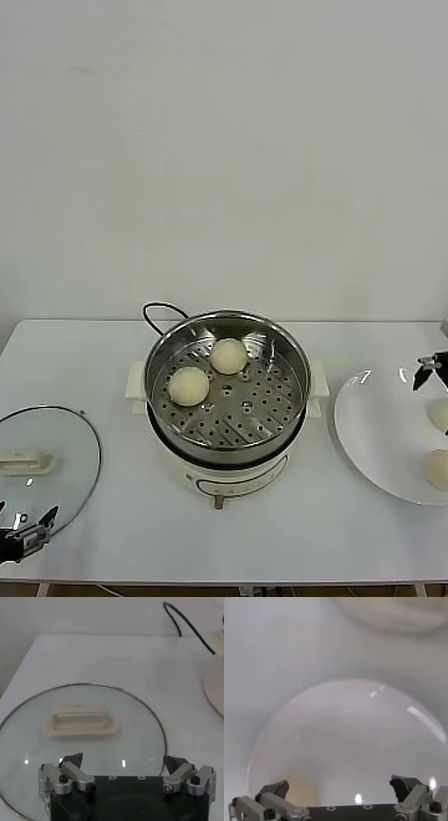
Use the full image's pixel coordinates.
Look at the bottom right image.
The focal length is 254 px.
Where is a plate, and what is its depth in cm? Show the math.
Pixel: (348, 724)
Endpoints: (254, 746), (447, 737)
Size in pixels = sqrt((447 - 254)**2 + (746 - 737)**2) = 193 px
Actual size ~ 29.7 cm
Depth = focal length * actual size / size in pixels = 254 * 29.7 / 193 = 39.1 cm
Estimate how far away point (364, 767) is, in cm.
39.2
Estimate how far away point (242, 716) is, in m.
0.387
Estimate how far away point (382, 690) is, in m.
0.389
